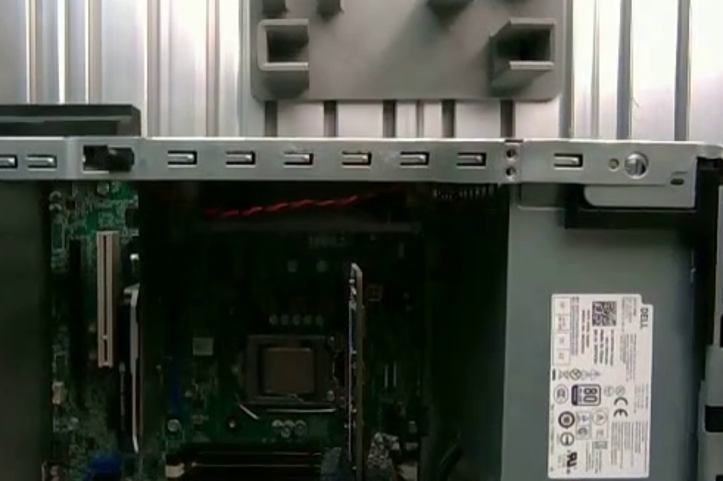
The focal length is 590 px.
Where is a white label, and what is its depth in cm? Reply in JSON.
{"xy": [601, 381], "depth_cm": 24.1}
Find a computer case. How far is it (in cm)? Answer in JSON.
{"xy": [290, 156], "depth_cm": 22.1}
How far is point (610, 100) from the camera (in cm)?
38.7
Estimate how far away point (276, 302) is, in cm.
38.0
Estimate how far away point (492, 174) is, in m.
0.224
